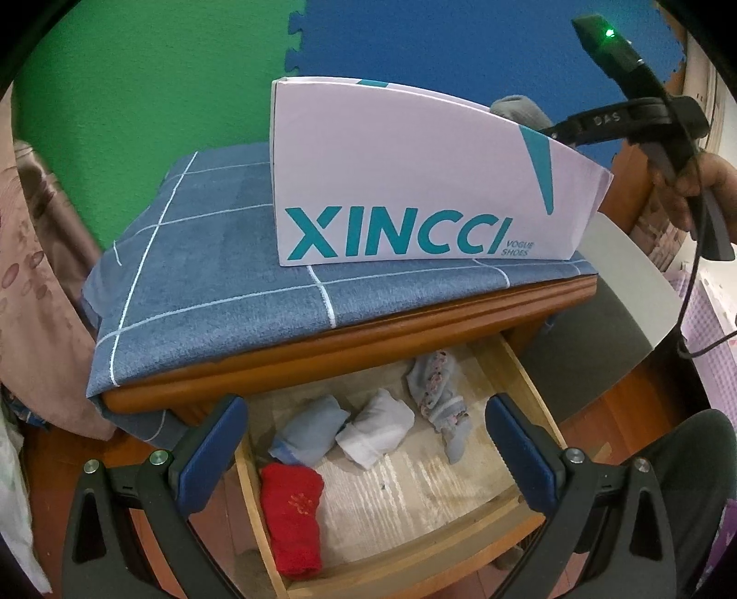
What is the depth value of pixel (424, 524)? Measure in metres. Answer in JSON.
Answer:
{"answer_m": 0.261}
What's the distance to pixel (137, 271) from the camera position? Measure in metres. Answer in JSON.
Answer:
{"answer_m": 0.155}
how far away is pixel (229, 323) from the camera in this shot
Measure in metres. Answer in JSON.
Answer:
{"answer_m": 0.129}
Based on this photo, what's the distance between pixel (600, 246) and pixel (229, 323)? Measure in metres. Answer in JSON.
Answer:
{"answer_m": 0.599}
What's the camera's distance to pixel (606, 292)? Measure in metres. Answer in JSON.
Answer:
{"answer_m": 0.312}
